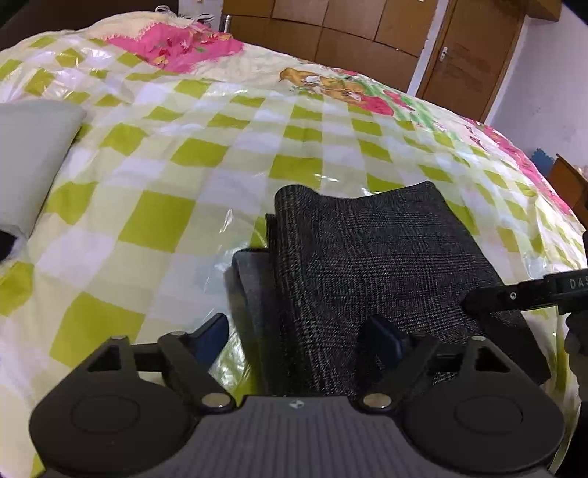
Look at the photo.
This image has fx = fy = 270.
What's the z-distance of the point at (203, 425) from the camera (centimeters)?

5 centimeters

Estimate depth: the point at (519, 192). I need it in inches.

18 inches

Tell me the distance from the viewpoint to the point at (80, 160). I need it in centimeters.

23 centimeters

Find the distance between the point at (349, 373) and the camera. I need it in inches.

5 inches

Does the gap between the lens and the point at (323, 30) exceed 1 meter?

Yes

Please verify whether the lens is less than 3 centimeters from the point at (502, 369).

No

